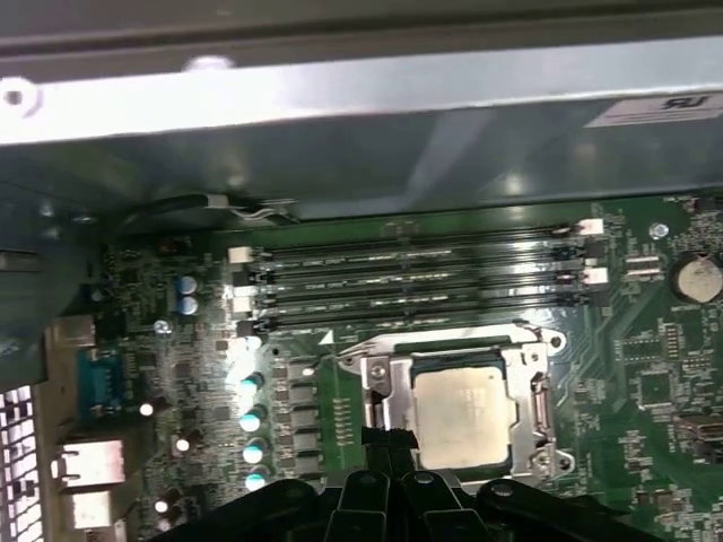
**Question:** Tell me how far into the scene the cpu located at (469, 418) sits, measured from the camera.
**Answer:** 197 mm.

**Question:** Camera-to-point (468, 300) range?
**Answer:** 203 mm.

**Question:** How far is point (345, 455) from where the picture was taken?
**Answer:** 204 mm.

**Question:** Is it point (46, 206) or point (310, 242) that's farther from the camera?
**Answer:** Point (310, 242).

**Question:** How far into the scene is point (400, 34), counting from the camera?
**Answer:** 53 mm.

